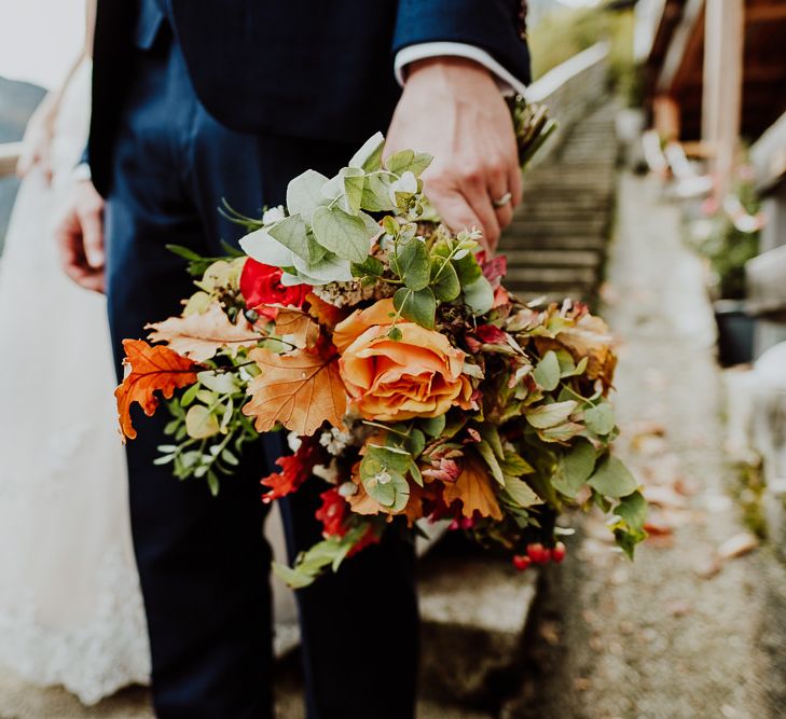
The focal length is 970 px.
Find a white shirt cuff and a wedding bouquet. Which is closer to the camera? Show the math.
White shirt cuff: pixel (457, 52), depth ≈ 66.9 cm
Wedding bouquet: pixel (387, 376), depth ≈ 56.3 cm
Compare the depths: 56.3 < 66.9
Answer: wedding bouquet
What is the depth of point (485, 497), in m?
0.614
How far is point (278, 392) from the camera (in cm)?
58.4
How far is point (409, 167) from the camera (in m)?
0.587
